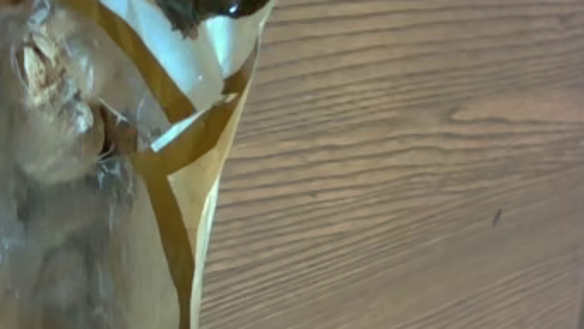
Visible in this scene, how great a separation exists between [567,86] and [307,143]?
30.7 cm

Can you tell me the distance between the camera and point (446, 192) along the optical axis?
0.46 meters

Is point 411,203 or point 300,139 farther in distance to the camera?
point 411,203

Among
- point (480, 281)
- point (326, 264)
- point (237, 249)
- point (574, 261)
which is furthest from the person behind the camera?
point (574, 261)

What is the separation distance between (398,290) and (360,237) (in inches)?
2.74

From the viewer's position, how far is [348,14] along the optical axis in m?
0.35

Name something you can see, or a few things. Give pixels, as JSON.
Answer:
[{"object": "snack packet", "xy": [72, 203]}]

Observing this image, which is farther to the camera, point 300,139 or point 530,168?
point 530,168

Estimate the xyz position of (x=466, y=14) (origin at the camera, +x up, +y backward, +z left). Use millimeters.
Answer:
(108, -428, -122)

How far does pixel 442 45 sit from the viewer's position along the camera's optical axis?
41.8cm

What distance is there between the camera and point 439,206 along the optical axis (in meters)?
0.46

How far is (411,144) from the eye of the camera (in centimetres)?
41.9

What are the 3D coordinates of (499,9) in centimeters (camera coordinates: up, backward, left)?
(11.7, -45.3, -15.2)

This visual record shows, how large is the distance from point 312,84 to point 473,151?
0.18 metres

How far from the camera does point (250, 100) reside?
1.032ft

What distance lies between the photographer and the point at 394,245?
16.92 inches

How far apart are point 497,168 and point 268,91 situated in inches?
10.17

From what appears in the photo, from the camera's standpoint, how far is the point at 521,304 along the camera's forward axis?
57.7cm
